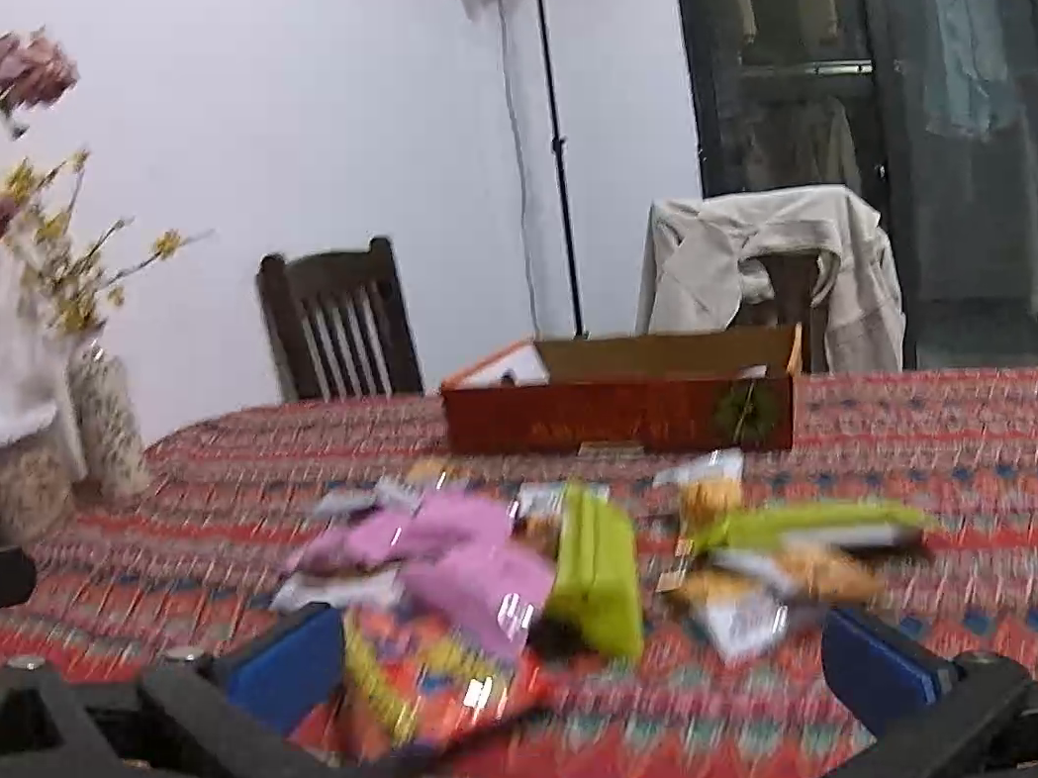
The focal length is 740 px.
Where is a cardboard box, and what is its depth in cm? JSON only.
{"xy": [652, 389], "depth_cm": 62.5}
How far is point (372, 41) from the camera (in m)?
1.38
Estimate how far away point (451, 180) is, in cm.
172.6
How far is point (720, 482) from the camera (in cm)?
48.8
